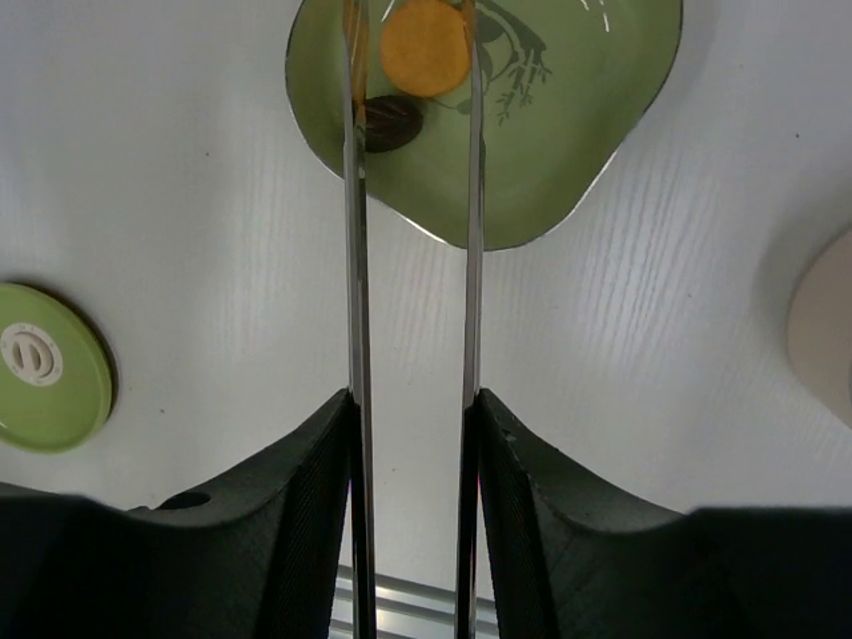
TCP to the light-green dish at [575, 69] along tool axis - 15.9 centimetres
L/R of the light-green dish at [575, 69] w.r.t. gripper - right
